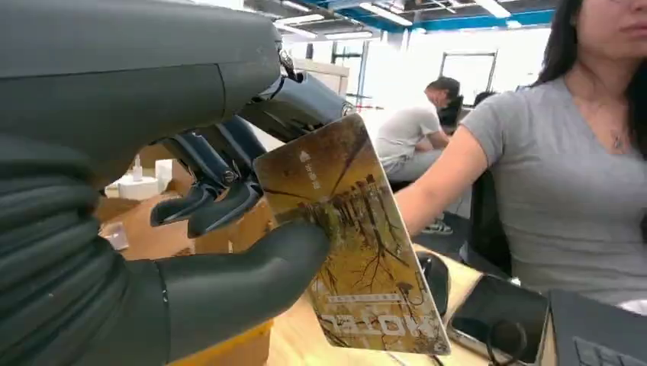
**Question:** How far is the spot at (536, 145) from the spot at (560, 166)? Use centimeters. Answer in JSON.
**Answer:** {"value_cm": 4.6}

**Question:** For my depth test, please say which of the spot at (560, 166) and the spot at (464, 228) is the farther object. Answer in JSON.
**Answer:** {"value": "spot at (464, 228)"}

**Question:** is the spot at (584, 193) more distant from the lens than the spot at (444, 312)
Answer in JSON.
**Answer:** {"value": true}

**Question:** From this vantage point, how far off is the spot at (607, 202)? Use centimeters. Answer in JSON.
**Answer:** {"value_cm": 47.8}

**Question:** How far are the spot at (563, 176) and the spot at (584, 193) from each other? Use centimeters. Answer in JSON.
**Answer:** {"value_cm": 3.7}

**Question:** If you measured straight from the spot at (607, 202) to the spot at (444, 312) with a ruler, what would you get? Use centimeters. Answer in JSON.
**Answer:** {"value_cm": 36.0}

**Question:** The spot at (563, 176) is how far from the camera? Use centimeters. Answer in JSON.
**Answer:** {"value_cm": 49.6}

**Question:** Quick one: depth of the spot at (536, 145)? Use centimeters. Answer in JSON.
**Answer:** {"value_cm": 51.6}

